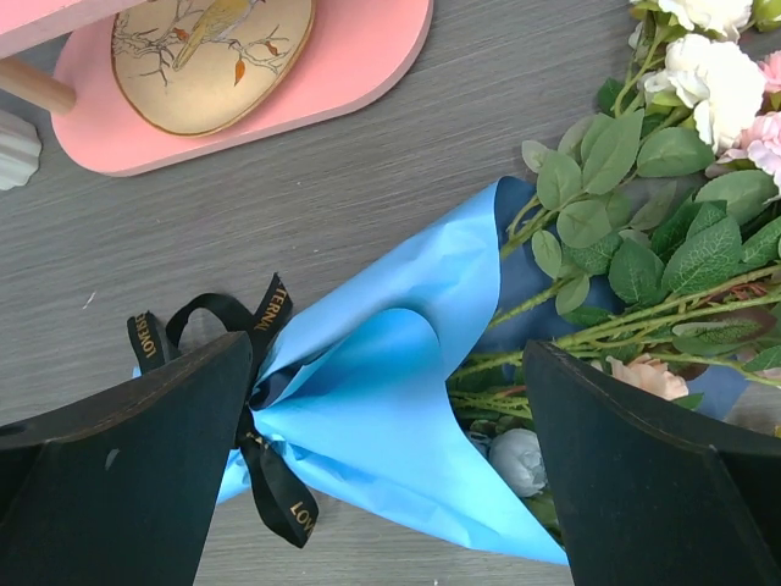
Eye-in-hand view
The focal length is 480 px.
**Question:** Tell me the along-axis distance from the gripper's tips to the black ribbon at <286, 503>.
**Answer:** 2.4 cm.

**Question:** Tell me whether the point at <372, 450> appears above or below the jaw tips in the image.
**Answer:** Below.

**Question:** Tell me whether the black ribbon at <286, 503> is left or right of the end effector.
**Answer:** Left.

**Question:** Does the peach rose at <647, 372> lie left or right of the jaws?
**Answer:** Right.

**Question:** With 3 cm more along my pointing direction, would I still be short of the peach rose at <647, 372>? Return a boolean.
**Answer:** True

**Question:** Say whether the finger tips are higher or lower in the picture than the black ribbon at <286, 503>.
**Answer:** Higher.

